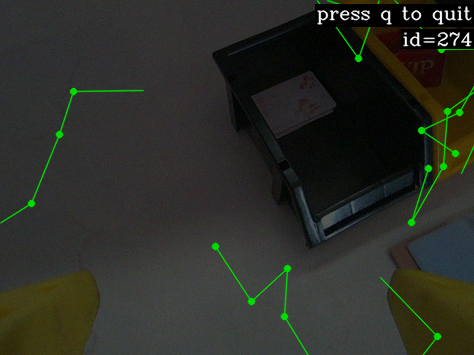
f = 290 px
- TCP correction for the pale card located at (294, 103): Right 0.057 m, up 0.009 m
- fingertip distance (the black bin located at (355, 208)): 0.168 m
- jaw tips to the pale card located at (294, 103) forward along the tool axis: 0.241 m
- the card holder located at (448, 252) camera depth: 0.244 m
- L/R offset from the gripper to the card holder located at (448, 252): Right 0.176 m
